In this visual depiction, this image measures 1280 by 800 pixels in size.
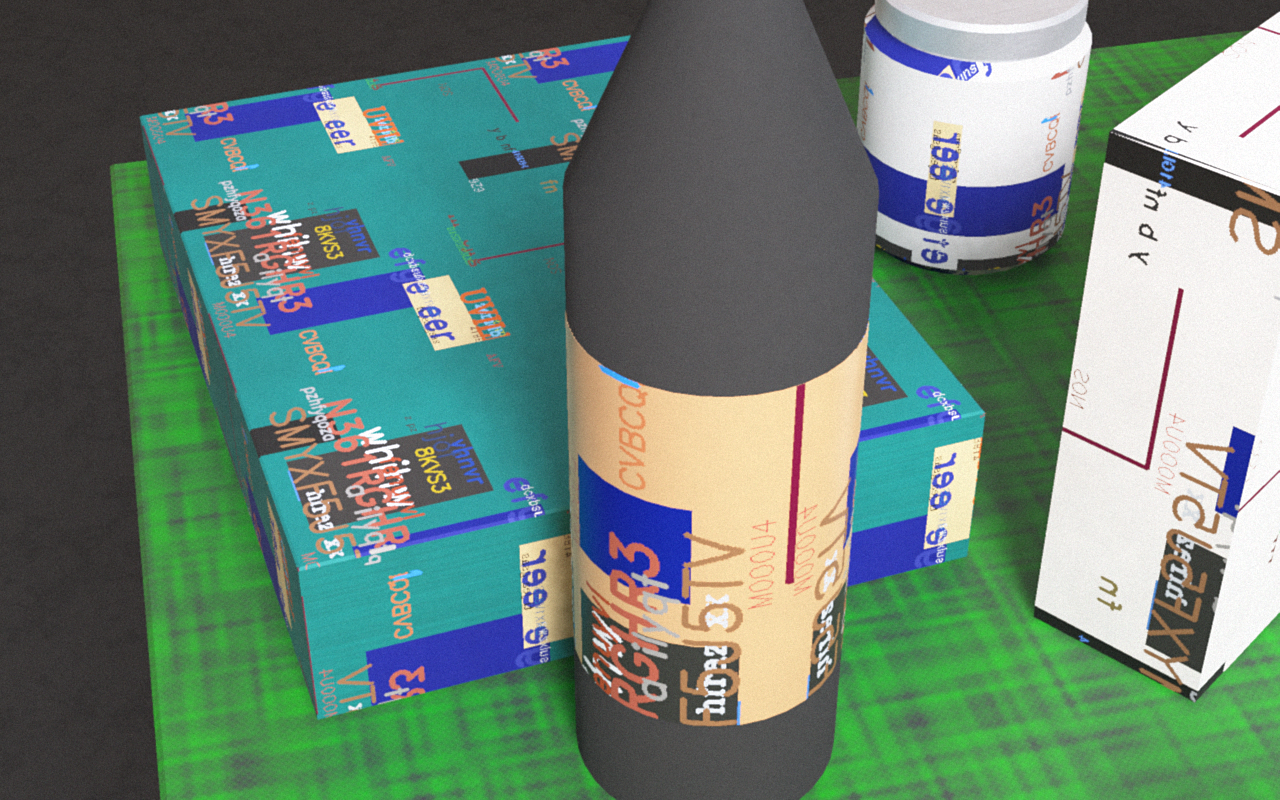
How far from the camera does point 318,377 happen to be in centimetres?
64.4

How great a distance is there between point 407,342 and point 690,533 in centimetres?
18.0

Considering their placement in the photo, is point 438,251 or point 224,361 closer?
point 224,361

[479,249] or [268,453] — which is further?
[479,249]

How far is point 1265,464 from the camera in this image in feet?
1.868

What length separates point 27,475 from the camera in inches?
79.71

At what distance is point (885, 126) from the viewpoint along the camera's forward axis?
2.544 feet

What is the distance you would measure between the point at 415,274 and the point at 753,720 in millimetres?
218

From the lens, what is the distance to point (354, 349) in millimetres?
656

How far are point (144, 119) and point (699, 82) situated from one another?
0.382 meters

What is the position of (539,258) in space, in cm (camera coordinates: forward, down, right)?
(69.9, -4.8, -3.4)

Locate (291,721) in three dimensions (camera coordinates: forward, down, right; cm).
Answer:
(60.6, 9.5, -10.3)

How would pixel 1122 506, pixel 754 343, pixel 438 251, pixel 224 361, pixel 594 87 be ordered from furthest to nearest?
pixel 594 87, pixel 438 251, pixel 224 361, pixel 1122 506, pixel 754 343

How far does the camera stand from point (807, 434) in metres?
0.499

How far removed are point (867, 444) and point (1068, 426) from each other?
0.201 feet

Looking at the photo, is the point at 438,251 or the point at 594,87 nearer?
the point at 438,251

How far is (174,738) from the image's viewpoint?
601 millimetres

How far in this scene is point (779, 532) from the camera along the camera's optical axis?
20.21 inches

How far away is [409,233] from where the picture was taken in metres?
0.712

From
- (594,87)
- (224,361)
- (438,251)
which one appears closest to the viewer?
(224,361)

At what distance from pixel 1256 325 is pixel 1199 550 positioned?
79 millimetres

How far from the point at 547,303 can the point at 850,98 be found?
28.9 cm

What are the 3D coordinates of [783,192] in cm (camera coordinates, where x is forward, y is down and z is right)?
(46.1, -4.7, 3.2)
